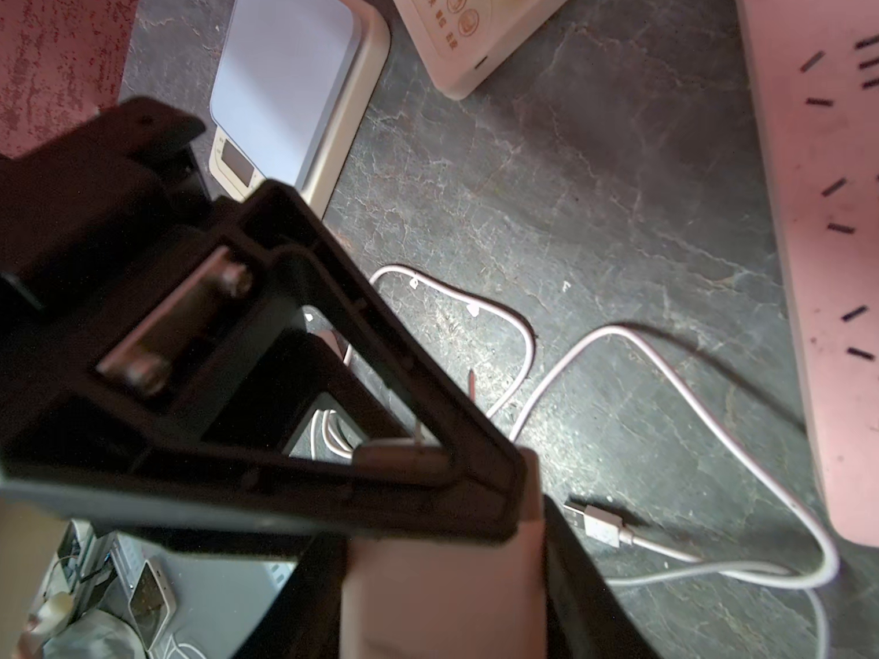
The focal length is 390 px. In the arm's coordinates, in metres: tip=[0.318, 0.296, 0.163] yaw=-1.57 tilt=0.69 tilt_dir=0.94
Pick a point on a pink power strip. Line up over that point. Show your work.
Pink power strip: at (875, 266)
Going straight down, the gripper lands at: (433, 527)
Gap right in the image: about 0.102 m
Gap up in the image: about 0.061 m
Image right, in the arm's axes = (cos(yaw), sin(yaw)) = (cos(-1.57), sin(-1.57)) = (0.001, -1.000)
Image up, in the arm's axes = (-sin(yaw), cos(yaw)) = (1.000, 0.001)
Move = gap right * image right + gap up * image up = 0.102 * (0.001, -1.000) + 0.061 * (1.000, 0.001) = (0.061, -0.102) m
New position = tip + move = (0.318, 0.296) + (0.061, -0.102) = (0.379, 0.194) m
Distance to move = sqrt(0.061^2 + (-0.102)^2) = 0.119 m
Lined up before moving (within 0.02 m)? 0.119 >= 0.02, so no
